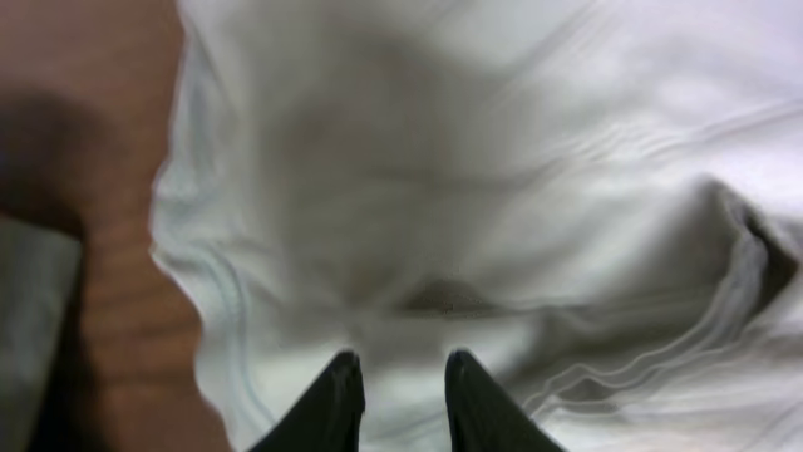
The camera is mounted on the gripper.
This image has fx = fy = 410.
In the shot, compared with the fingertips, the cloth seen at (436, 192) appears higher.
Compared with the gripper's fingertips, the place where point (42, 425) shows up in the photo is lower.
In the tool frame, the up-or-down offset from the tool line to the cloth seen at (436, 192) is 1.8 cm up.
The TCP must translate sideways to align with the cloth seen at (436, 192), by 1.2 cm right.
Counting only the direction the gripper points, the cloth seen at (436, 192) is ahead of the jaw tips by 6.8 cm.
